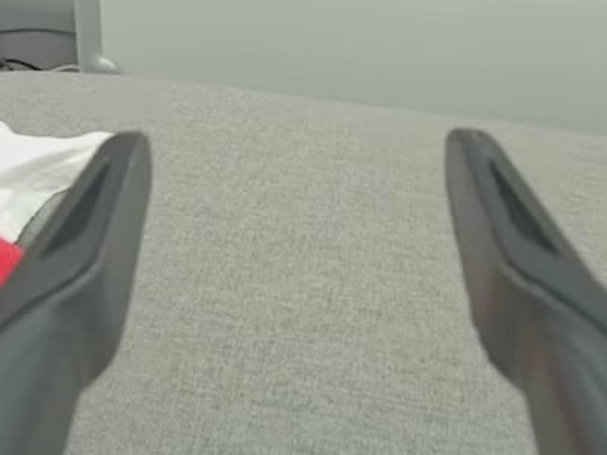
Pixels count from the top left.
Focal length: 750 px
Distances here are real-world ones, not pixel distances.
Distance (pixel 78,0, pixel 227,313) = 52.7 cm
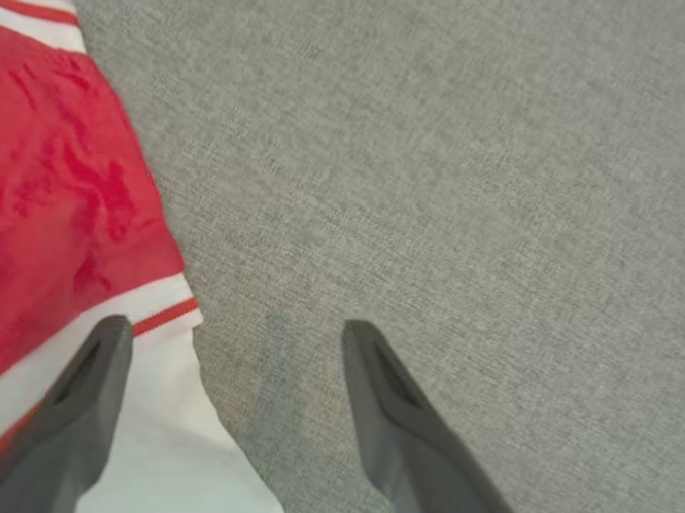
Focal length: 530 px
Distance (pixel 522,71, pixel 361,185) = 6.7 cm
